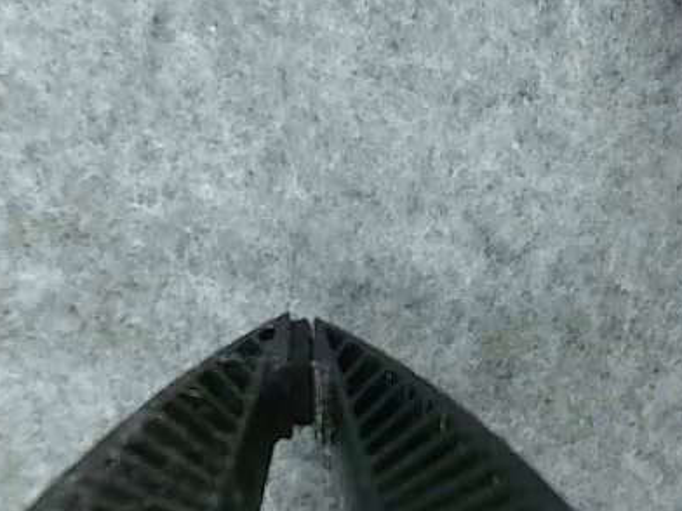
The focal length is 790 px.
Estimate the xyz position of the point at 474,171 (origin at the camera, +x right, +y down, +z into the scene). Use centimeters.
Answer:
(2.7, -1.7, 15.9)

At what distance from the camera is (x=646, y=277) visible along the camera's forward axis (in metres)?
0.161

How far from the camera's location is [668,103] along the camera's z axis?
161 millimetres

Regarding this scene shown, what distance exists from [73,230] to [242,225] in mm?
32

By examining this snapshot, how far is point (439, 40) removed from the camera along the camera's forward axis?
0.158 m

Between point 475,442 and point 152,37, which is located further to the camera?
point 152,37

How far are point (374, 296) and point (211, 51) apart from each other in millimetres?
58

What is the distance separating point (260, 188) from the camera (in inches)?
6.13

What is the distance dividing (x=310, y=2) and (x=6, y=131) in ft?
0.209

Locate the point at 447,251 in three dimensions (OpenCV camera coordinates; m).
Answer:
(0.022, -0.001, 0.158)

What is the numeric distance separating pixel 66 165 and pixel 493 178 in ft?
0.274

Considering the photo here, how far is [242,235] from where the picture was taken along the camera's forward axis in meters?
0.155

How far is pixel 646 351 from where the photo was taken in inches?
6.33

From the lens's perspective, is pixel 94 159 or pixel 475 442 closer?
pixel 475 442

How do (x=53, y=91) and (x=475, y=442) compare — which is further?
(x=53, y=91)

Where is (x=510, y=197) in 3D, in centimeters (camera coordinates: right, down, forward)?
(3.4, -1.2, 15.9)

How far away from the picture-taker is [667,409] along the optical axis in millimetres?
162

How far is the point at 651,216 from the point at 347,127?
0.065 m

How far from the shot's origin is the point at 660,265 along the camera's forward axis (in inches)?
6.35

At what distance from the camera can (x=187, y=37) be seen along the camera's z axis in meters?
0.155

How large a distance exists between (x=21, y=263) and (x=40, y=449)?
0.035m
